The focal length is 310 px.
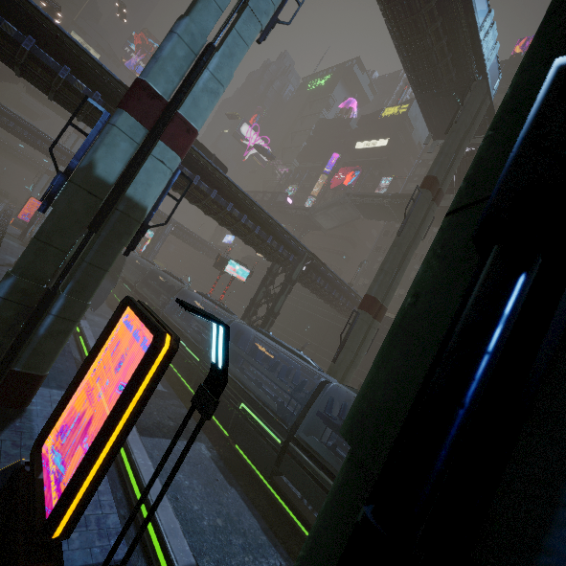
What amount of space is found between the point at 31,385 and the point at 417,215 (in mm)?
20726

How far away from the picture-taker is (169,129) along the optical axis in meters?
9.58

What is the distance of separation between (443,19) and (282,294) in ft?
72.2

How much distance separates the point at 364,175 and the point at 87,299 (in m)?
60.2

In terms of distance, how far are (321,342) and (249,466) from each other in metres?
22.0

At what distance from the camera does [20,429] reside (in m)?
8.35

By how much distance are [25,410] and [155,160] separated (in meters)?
8.56

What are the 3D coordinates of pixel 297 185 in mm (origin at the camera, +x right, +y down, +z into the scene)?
(3290, -22129, 69442)

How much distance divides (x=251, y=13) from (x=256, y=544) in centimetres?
1819

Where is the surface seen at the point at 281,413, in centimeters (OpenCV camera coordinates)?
(-9, 700, 1648)

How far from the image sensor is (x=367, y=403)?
100 centimetres

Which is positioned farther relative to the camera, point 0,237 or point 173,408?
point 0,237

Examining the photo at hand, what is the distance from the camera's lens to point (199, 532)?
981 cm

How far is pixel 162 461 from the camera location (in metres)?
3.56

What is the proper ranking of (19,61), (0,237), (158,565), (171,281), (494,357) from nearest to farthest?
(494,357) → (158,565) → (19,61) → (0,237) → (171,281)

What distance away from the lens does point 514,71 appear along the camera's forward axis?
50.4 metres

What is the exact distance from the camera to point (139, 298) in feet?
97.2

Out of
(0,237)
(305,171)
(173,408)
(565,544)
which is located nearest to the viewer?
(565,544)

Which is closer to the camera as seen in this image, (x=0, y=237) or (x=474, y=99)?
(x=474, y=99)

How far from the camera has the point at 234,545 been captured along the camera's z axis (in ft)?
32.9

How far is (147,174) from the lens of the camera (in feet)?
31.3

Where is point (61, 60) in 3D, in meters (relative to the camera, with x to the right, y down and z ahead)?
(-9.56, -9.61, 13.14)

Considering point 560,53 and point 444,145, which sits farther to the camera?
point 444,145
